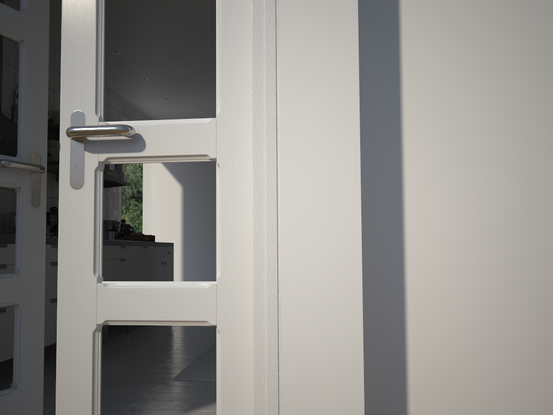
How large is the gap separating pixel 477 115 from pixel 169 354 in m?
2.79

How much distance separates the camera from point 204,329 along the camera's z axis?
14.9ft

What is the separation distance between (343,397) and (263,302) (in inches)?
11.7

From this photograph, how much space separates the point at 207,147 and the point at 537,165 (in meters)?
0.91

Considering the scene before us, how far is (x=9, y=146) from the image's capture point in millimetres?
3252

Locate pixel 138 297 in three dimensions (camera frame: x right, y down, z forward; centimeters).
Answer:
(-37, 19, 128)

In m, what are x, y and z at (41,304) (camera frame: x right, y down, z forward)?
(-0.93, 0.31, 1.88)

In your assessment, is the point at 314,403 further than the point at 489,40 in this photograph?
No

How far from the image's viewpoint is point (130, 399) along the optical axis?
2.42 m

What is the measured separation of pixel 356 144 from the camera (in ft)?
3.88

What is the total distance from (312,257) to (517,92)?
2.51 feet

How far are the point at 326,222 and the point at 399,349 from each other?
0.45 m

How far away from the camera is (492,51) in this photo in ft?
4.47

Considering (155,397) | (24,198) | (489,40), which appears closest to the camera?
(489,40)

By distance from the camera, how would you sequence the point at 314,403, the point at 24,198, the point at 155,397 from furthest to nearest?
the point at 155,397 → the point at 24,198 → the point at 314,403

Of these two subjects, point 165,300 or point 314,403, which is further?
point 165,300

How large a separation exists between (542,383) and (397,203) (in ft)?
2.05

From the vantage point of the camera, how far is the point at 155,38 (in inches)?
162

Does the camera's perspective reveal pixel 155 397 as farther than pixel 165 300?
Yes

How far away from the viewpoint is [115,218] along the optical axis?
18.1 ft

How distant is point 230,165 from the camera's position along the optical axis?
50.0 inches

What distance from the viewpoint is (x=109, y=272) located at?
154 inches

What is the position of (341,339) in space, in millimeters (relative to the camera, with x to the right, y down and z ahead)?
(157, 276, 1164)
